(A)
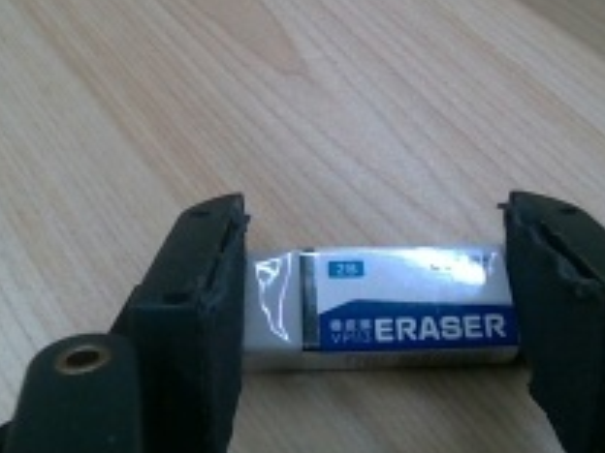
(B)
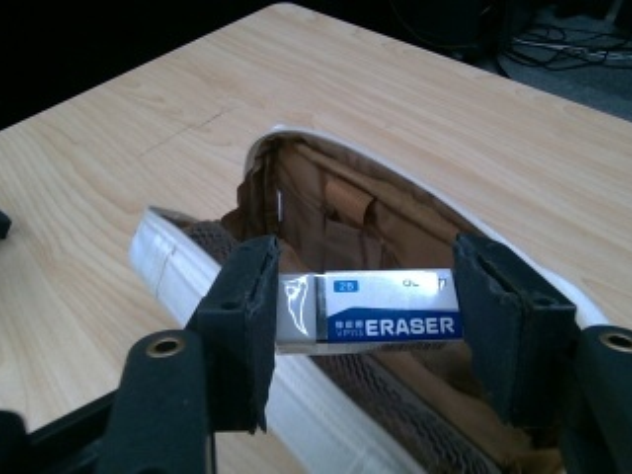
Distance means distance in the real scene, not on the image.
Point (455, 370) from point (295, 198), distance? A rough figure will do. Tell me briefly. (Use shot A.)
Just about 2 in.
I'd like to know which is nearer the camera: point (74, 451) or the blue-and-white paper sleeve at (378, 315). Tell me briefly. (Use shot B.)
It's point (74, 451).
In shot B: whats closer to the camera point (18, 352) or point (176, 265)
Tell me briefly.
It looks like point (176, 265) is nearer.
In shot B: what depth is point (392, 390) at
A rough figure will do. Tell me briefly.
7 in from the camera.
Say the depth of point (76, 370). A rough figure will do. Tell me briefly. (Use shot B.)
About 10 in from the camera.
